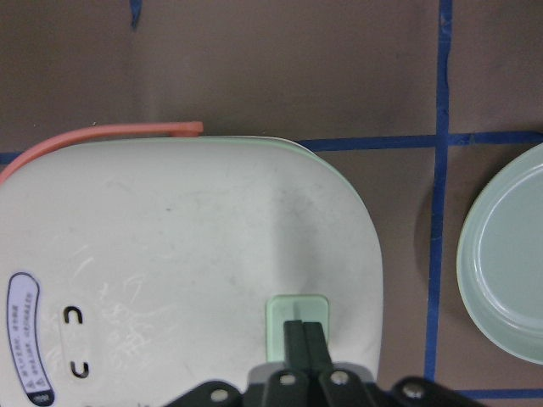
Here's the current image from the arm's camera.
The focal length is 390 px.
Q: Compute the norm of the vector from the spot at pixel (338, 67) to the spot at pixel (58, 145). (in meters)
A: Straight line: 0.216 m.
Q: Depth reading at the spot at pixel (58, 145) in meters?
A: 0.187 m, roughly.
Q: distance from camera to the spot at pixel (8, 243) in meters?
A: It's roughly 0.162 m from the lens.
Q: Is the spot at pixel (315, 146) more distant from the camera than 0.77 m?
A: No.
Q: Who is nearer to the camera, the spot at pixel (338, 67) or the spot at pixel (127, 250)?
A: The spot at pixel (127, 250) is nearer the lens.
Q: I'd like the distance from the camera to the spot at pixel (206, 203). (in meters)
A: The spot at pixel (206, 203) sits about 0.156 m away.
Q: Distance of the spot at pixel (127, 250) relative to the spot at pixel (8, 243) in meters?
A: Around 0.051 m.
